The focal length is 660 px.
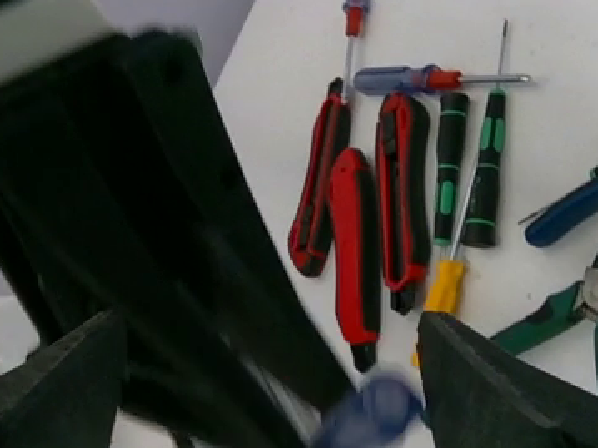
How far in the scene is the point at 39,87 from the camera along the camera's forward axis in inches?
6.39

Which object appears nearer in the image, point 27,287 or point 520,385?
point 520,385

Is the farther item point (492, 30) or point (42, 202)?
point (492, 30)

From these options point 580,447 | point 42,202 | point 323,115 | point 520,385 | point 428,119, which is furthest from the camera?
point 323,115

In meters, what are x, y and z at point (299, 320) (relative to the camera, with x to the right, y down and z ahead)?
(0.000, 0.026, 0.175)

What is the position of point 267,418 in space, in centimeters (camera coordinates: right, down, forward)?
(-0.8, 4.9, 16.6)

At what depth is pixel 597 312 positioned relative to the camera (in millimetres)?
318

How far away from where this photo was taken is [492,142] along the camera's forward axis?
392mm

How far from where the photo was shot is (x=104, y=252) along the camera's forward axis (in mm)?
160

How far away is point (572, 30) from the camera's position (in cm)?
37.6

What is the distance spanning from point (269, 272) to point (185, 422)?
48 mm

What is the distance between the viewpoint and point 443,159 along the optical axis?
1.365ft

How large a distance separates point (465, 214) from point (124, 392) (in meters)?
0.264

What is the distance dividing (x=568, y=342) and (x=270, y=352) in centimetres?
22.0

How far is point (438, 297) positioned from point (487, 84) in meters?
0.139

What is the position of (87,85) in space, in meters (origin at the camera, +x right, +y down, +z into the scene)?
(-0.055, -0.036, 0.168)

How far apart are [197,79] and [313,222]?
0.330 metres

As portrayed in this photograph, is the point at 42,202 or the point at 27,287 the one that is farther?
the point at 27,287

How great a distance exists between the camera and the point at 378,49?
1.679 feet

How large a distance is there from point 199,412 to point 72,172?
2.79 inches

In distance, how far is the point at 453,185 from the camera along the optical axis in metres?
0.413

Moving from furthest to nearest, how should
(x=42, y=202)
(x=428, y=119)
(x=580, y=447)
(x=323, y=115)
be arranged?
(x=323, y=115), (x=428, y=119), (x=42, y=202), (x=580, y=447)

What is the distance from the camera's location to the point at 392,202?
0.443 meters
